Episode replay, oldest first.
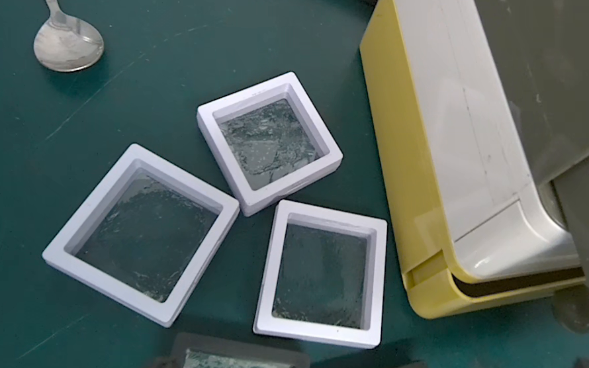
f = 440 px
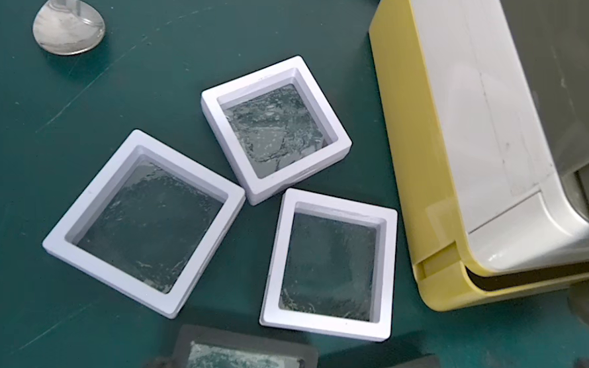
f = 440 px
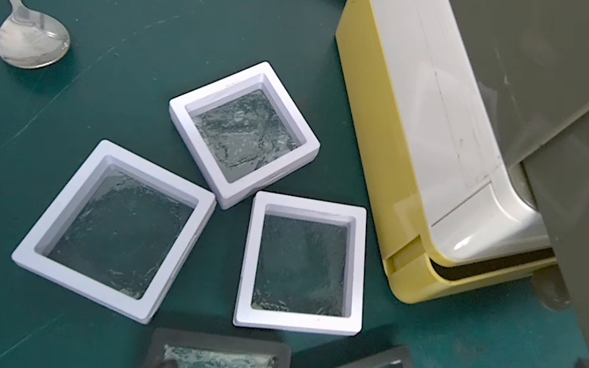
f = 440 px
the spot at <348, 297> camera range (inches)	10.4
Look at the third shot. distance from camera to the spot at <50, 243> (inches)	10.1
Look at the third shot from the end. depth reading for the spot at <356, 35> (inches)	13.7
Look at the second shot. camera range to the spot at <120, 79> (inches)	11.4
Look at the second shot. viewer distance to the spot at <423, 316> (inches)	10.4
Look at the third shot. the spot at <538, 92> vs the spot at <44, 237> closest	spot at <538, 92>
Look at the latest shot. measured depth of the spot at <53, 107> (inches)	11.3
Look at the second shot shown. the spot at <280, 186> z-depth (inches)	10.7
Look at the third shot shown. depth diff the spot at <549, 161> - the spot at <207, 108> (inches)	-5.9
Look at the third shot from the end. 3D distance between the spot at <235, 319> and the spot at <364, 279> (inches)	3.0
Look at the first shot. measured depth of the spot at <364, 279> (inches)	10.8
